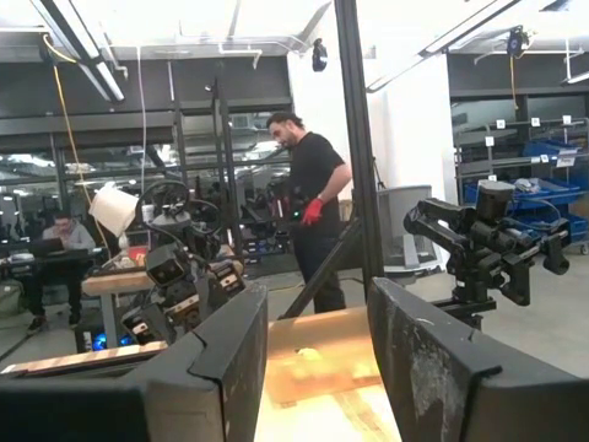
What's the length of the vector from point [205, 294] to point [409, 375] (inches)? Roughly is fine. 21
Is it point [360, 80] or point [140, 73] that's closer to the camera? point [360, 80]
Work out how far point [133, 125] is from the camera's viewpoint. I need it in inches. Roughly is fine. 170
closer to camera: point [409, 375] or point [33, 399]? point [33, 399]
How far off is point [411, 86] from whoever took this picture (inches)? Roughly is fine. 156
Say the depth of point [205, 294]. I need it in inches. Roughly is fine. 23
